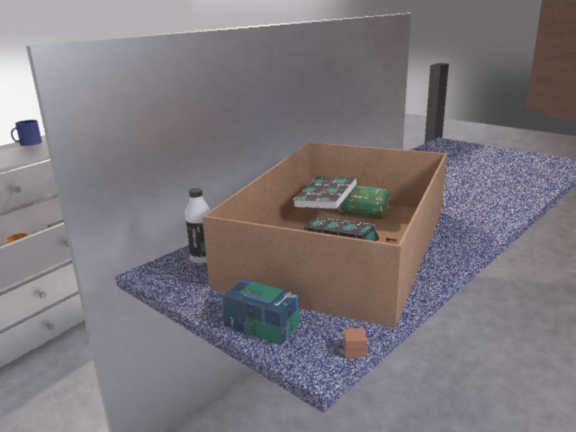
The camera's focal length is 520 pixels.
1. Estimate the distance that separates the surface at (301, 194) and the bottle at pixel (196, 225). [metres] Number only.
0.3
2. From the viewpoint of this shot, is the book at pixel (325, 193) under 3 metres away?
Yes
3. Is the bottle at pixel (196, 225) less than 0.6 metres away from where the picture was taken?
No
4. What's the camera depth reading for the cube at pixel (355, 343), in metres? Number only.
0.9
5. So how far away from us is the surface at (355, 343) in this picture, in metres? Number only.
0.9
6. I want to know how far the jar at pixel (366, 202) is from the camera. [metres] Number only.
1.4
7. Please compute the straight-line distance between the cube at pixel (355, 343) and the jar at pixel (366, 202). [metres] Number only.
0.6
8. Could you estimate how far the surface at (361, 260) is from the camera, in metres? Number only.
0.9
